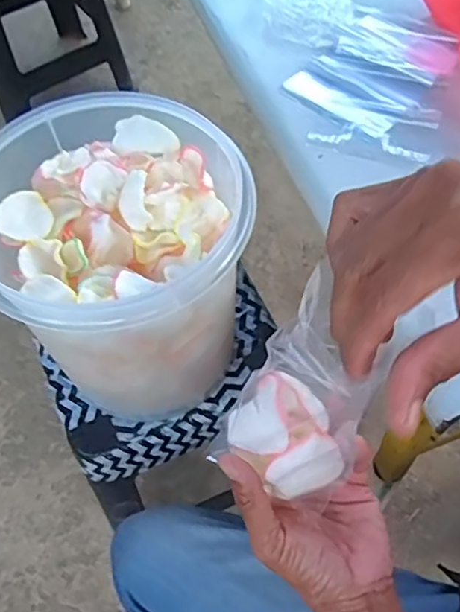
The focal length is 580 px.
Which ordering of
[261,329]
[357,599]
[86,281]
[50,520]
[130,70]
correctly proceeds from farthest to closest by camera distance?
[130,70], [50,520], [261,329], [86,281], [357,599]

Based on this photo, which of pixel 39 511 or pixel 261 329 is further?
pixel 39 511

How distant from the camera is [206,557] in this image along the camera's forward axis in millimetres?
504

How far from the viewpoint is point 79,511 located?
1058 millimetres

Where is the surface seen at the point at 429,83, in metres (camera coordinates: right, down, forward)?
(0.204, -0.225, 0.605)

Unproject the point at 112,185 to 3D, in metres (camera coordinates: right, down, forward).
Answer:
(-0.107, -0.110, 0.552)

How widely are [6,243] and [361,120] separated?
1.190 ft

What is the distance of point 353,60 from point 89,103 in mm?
279

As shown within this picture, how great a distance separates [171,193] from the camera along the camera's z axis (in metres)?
0.53

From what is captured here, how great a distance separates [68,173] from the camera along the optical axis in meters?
0.56

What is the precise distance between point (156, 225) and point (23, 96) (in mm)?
1123

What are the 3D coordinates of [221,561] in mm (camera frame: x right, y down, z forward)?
(-7, 226, 499)

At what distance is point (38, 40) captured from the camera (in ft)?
5.81

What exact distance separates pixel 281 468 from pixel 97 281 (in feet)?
0.83

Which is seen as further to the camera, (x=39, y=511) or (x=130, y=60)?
(x=130, y=60)

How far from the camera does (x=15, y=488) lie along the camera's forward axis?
1082 millimetres

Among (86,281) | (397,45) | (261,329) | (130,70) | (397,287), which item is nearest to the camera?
(397,287)

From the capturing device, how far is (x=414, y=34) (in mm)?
643

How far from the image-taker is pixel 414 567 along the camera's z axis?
3.126 feet

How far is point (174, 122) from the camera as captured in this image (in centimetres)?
55.7

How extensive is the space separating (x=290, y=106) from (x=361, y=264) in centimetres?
41.4

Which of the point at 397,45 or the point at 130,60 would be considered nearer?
the point at 397,45

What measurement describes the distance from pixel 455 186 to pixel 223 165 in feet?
1.08
